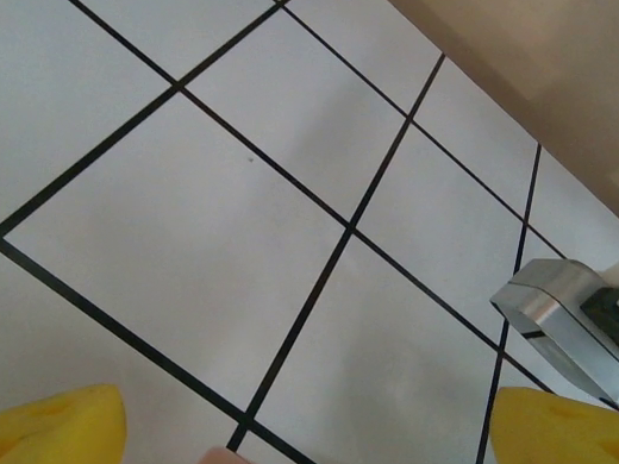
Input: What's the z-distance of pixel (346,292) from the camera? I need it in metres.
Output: 0.205 metres
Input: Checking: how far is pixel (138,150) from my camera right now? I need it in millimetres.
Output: 182 millimetres
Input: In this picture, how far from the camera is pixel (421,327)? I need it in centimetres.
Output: 21.7 centimetres
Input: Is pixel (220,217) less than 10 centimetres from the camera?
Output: No
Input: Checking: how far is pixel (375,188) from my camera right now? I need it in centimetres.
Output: 24.3 centimetres
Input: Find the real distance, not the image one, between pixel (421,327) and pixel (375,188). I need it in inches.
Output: 2.9 inches
